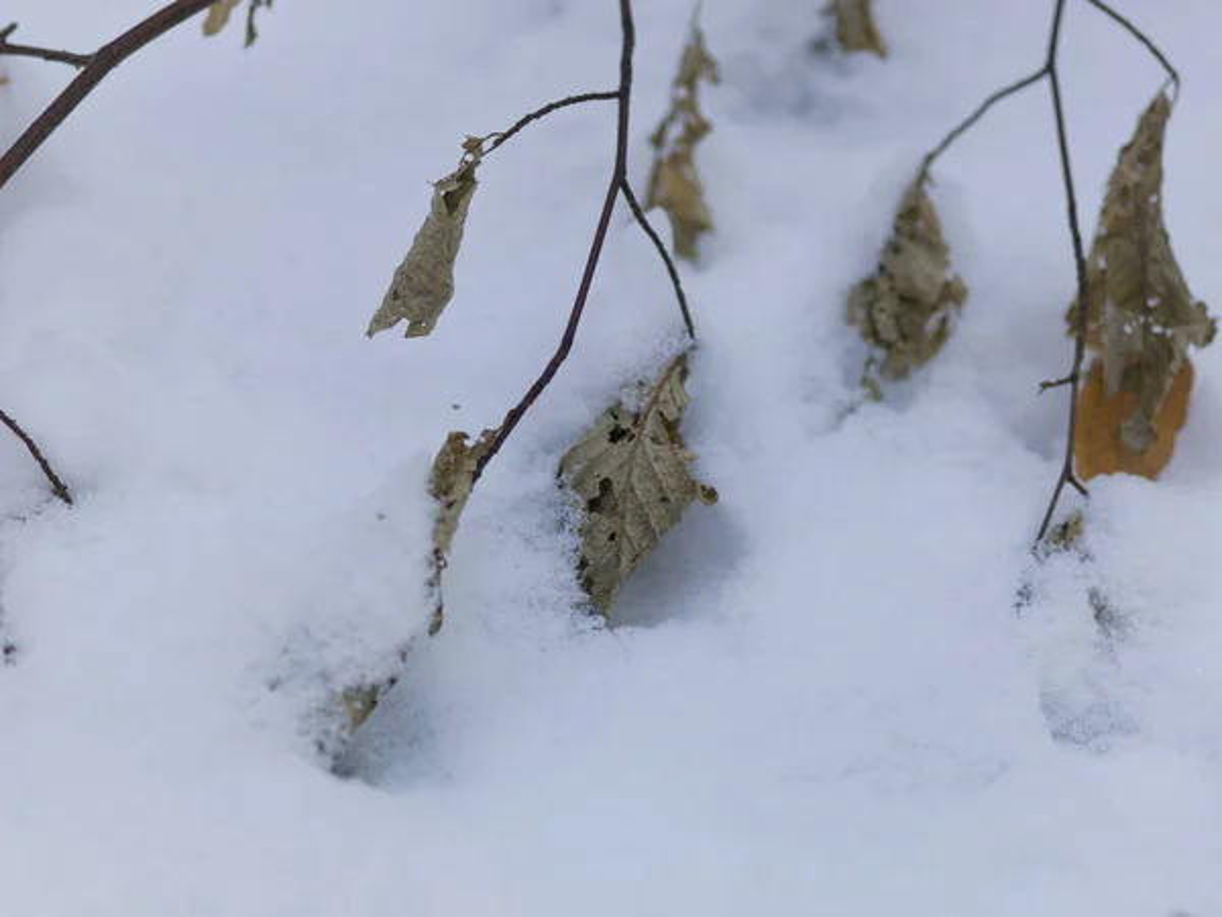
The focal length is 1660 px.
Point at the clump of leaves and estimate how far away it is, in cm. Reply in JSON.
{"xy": [1137, 318], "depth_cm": 42.6}
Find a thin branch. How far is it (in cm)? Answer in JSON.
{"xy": [662, 253], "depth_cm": 38.8}
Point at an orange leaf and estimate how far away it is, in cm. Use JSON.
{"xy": [1108, 422], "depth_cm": 42.4}
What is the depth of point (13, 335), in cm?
38.8
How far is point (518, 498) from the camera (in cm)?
39.1
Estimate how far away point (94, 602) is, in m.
0.353
